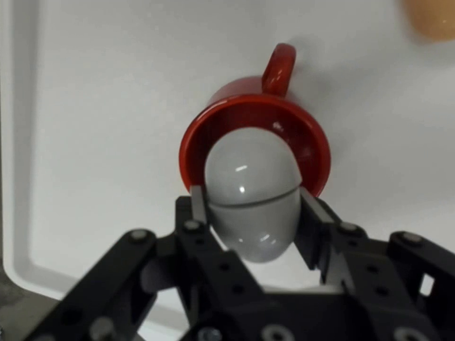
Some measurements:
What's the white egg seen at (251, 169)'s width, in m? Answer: 0.041
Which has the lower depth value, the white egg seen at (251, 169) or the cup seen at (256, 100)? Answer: white egg
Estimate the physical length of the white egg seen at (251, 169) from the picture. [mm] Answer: 62
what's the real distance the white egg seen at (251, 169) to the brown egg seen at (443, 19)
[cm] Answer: 16.0
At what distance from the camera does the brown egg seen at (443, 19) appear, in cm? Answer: 20.3
